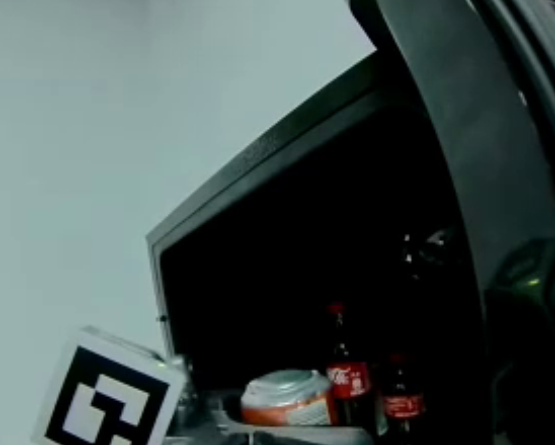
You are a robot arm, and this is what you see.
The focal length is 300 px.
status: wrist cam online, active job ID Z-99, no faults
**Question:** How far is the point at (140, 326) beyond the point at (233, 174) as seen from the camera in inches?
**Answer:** 23.6 inches

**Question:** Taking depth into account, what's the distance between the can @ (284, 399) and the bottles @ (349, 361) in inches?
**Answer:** 9.0 inches

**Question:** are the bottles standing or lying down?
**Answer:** standing upright

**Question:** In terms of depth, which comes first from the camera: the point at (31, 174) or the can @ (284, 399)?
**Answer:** the can @ (284, 399)

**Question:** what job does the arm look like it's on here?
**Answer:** probably picking up or placing drinks

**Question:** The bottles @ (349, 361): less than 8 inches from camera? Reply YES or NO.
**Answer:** NO

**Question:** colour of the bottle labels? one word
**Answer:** Red

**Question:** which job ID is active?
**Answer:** The active job ID is Z-99.

